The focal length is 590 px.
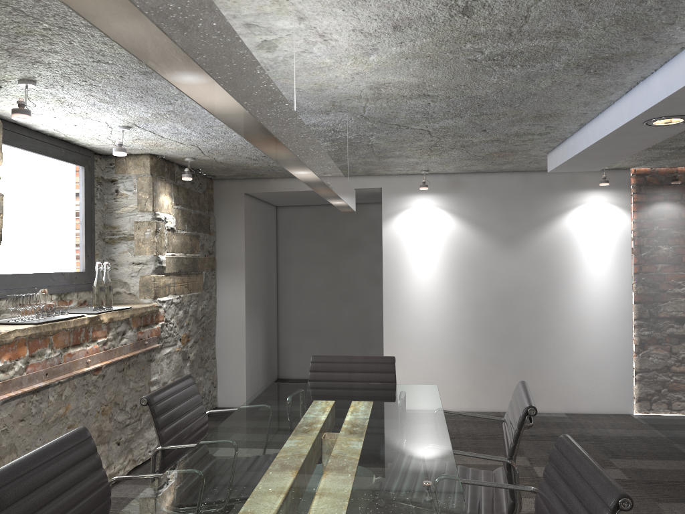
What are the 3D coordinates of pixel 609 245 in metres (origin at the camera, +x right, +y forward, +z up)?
(2.35, 5.21, 0.10)

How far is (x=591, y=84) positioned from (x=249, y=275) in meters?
3.77

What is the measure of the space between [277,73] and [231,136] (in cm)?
131

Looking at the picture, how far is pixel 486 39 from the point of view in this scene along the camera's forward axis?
212 cm

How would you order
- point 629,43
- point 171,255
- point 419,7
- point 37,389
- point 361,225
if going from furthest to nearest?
point 361,225 > point 171,255 > point 37,389 > point 629,43 > point 419,7

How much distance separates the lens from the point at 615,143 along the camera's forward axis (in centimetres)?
335

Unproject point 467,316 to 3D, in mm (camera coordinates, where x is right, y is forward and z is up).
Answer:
(1130, 5343, -539)

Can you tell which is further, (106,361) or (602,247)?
(602,247)

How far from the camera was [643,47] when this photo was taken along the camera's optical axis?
2.22 meters

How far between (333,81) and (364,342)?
4572mm

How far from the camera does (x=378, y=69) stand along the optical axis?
2451mm

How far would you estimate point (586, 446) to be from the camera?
14.2 feet

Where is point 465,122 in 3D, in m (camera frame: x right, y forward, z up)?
(0.70, 3.38, 0.77)

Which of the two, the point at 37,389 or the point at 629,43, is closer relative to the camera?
the point at 629,43

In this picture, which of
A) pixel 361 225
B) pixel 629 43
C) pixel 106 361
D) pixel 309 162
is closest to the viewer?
pixel 309 162

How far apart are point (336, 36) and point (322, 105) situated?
0.92 metres

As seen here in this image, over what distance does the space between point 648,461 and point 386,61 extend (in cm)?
328

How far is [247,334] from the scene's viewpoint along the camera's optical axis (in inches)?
221

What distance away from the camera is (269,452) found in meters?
2.04

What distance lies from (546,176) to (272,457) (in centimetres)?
412

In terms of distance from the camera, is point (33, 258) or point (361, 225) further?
point (361, 225)

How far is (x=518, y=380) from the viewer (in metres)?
5.29

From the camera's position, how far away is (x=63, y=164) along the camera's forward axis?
382cm
